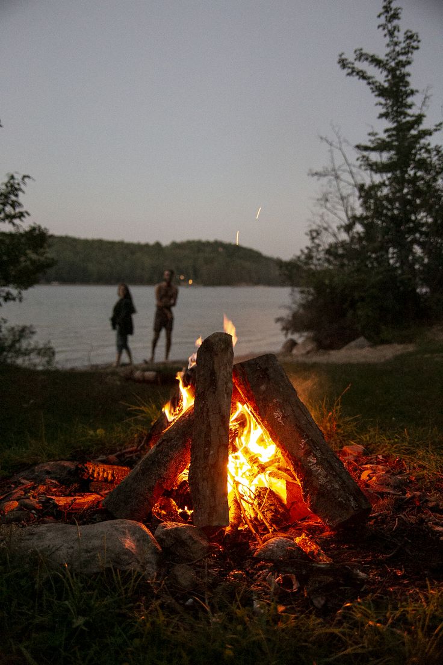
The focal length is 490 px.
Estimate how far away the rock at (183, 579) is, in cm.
277.7
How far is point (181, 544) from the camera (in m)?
2.995
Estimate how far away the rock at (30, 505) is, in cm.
357.2
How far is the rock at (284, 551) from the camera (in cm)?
294.7
